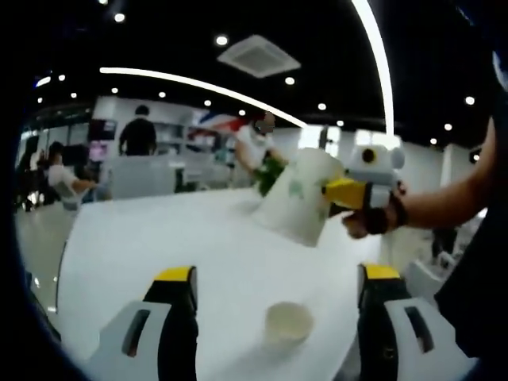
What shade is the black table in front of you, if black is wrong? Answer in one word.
White

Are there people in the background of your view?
Yes, there are people in the background.

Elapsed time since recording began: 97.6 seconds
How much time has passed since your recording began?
97.6 seconds

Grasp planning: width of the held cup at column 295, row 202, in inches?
2.1 inches

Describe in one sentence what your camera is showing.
A white table in a dark-ceilinged room with people in the background, where a small pale round object sits near my two gripper fingers and an arm at the right holds a yellow and white gripper device by a pale cup-like container.

